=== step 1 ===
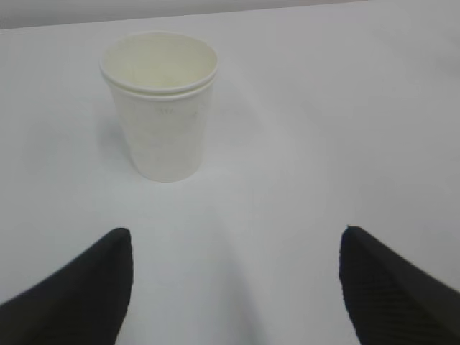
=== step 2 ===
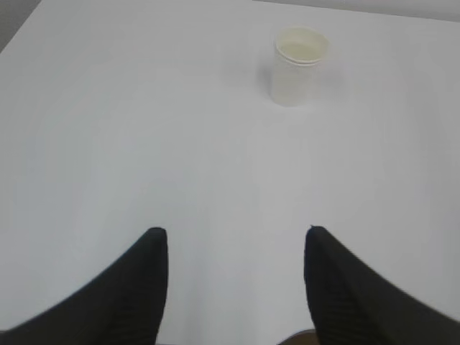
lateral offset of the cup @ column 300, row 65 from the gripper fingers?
3.2 in right
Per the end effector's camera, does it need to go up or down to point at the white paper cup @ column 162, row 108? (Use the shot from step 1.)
up
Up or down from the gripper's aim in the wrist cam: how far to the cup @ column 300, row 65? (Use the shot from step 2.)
1.1 in up
